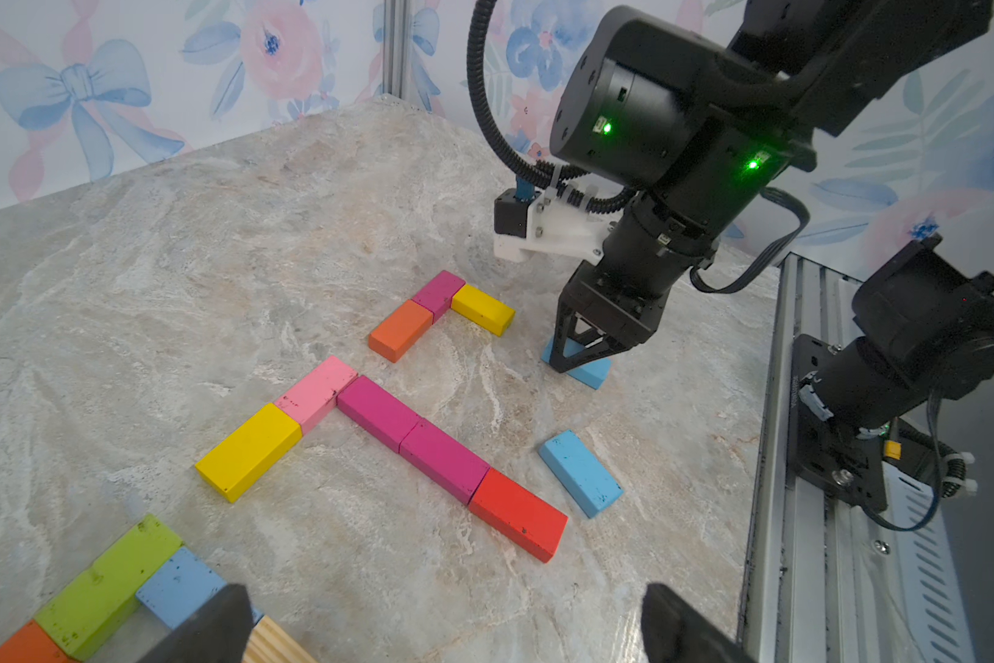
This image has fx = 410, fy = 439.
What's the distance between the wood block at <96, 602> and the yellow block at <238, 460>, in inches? approx. 4 inches
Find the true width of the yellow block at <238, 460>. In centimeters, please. approx. 3 centimeters
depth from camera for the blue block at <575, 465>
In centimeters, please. approx. 30 centimeters
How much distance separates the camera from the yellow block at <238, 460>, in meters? approx. 0.26 meters
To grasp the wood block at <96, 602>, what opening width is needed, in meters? approx. 0.03 meters
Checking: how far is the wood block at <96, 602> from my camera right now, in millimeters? approx. 207 millimeters
